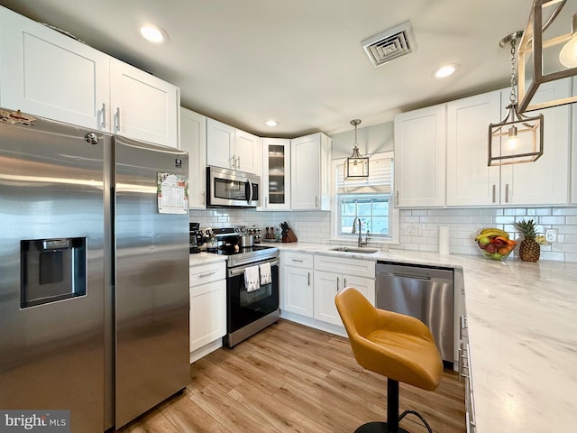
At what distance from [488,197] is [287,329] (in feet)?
8.15

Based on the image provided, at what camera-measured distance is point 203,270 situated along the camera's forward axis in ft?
7.00

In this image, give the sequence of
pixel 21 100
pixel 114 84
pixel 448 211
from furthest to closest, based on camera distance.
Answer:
pixel 448 211 > pixel 114 84 > pixel 21 100

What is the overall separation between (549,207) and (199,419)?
331cm

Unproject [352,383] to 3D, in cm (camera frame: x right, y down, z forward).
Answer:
(51, 134, 189)

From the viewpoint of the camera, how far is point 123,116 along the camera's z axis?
160 centimetres

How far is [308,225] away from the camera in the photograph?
141 inches

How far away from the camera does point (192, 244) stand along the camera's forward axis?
251 cm

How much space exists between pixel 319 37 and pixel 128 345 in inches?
91.4

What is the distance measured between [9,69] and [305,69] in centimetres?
176

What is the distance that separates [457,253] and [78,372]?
10.6 feet

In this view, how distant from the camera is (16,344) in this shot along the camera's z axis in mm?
1086

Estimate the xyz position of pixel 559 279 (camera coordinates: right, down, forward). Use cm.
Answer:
(171, 40, 148)

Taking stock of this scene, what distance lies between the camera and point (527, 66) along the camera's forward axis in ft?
6.10

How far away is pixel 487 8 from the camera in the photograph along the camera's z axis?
133cm

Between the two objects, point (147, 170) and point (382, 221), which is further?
point (382, 221)

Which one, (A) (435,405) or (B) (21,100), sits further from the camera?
(A) (435,405)

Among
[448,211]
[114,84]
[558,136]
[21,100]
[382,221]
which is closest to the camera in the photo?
[21,100]

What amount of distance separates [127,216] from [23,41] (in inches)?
39.8

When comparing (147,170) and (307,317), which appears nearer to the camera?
(147,170)

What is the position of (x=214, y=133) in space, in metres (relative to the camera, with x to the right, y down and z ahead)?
(-0.84, -0.94, 2.66)

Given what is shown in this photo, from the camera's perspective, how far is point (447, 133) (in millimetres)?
2311

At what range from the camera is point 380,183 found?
302 centimetres
